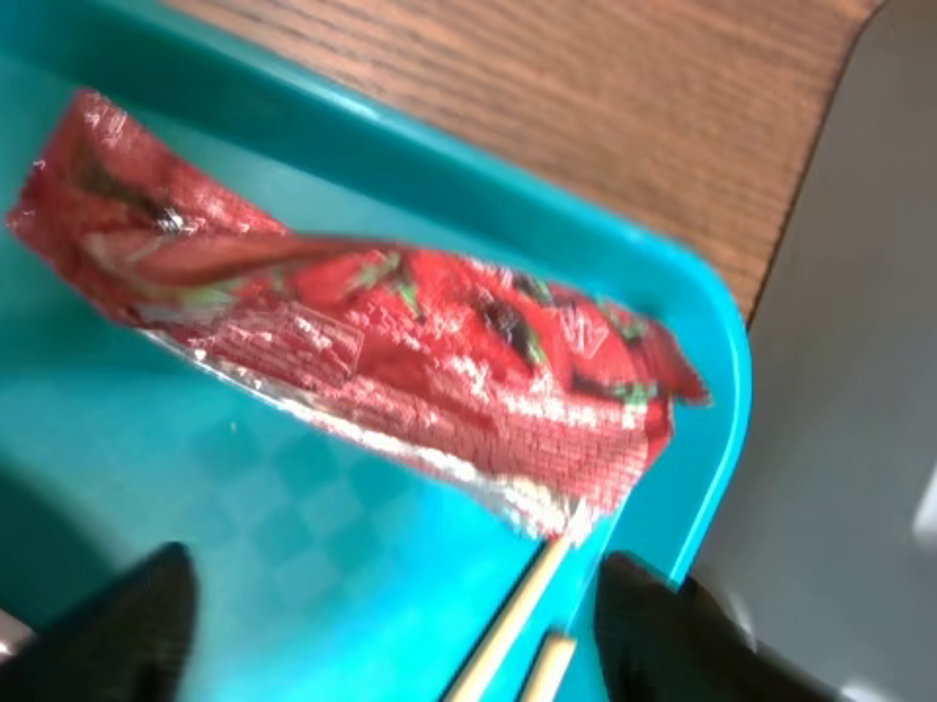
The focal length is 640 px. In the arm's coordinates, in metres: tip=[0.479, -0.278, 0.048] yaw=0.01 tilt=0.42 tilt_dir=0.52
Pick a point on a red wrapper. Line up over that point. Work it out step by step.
Red wrapper: pixel (446, 359)
Where the gripper would land: (312, 452)
Offset right in the picture ~ 0.016 m
Offset up in the picture ~ 0.028 m
Picture right, in the arm's axes = (cos(yaw), sin(yaw)) = (cos(0.01), sin(0.01)) = (1.000, 0.010)
Picture up, in the arm's axes = (-sin(yaw), cos(yaw)) = (-0.010, 1.000)
Move = offset right * picture right + offset up * picture up = 0.016 * (1.000, 0.010) + 0.028 * (-0.010, 1.000) = (0.016, 0.028) m
New position = tip + move = (0.479, -0.278) + (0.016, 0.028) = (0.495, -0.250) m
Length of the move = sqrt(0.016**2 + 0.028**2) = 0.032 m
Already lined up (within 0.02 m)? 0.032 >= 0.02, so no
